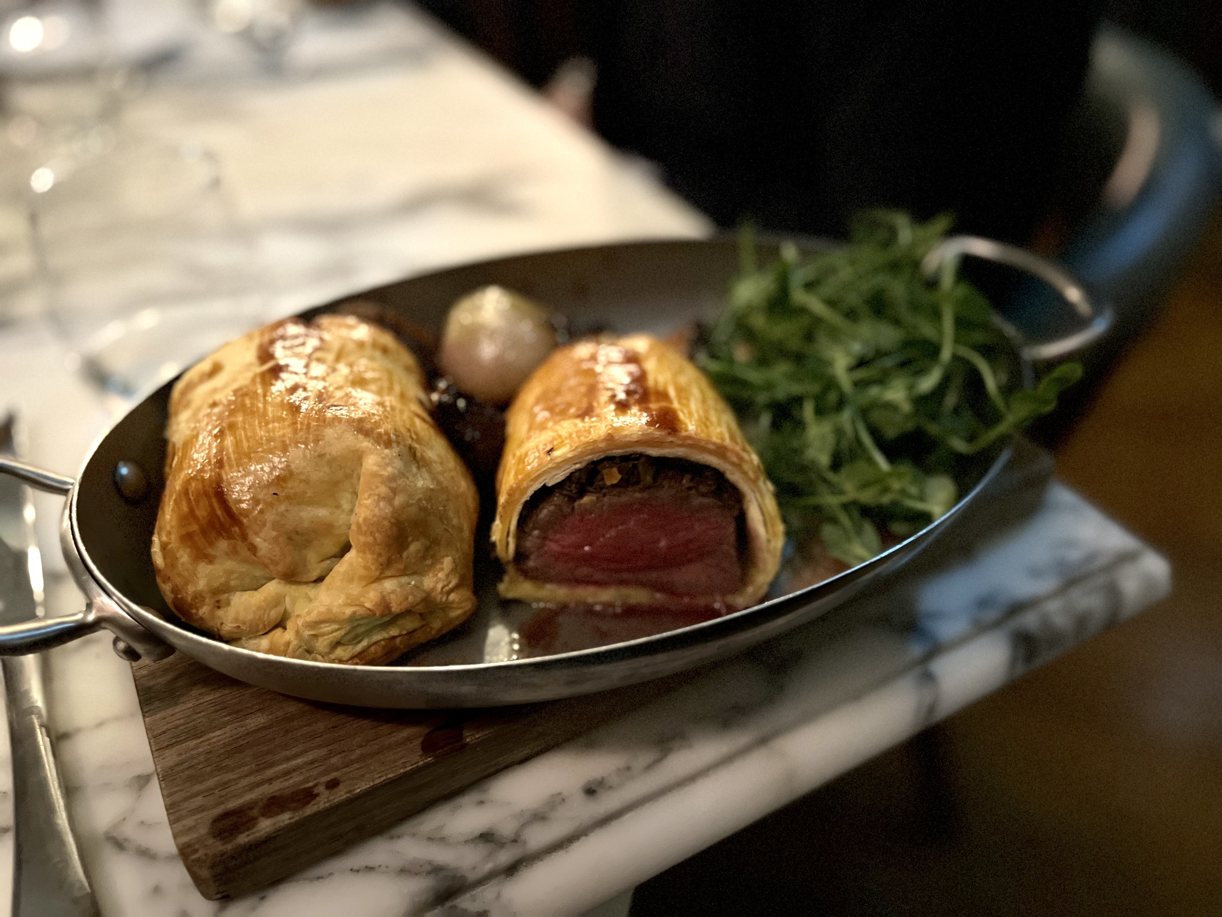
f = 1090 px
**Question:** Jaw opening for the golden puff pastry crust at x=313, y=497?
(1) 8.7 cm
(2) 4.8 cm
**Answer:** 1

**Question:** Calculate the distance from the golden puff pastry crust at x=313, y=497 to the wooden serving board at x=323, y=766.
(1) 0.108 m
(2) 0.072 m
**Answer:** 2

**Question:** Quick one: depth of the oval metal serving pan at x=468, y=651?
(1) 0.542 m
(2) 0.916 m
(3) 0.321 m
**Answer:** 3

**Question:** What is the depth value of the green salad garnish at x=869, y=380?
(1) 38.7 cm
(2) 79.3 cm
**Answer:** 1

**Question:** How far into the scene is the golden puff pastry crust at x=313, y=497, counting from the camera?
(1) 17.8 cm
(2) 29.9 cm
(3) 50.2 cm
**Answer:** 2

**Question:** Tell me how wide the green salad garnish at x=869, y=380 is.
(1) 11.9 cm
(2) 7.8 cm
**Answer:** 1

